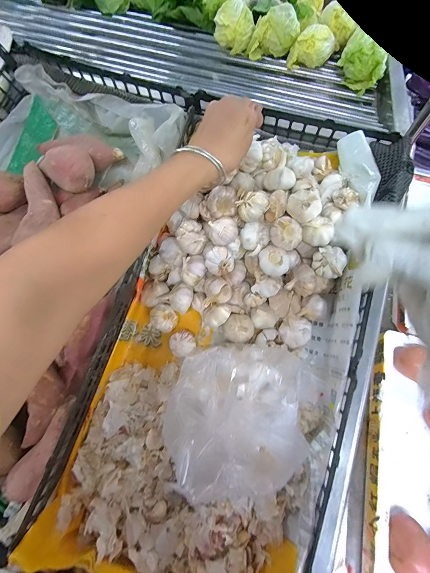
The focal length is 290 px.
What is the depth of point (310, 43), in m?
0.759
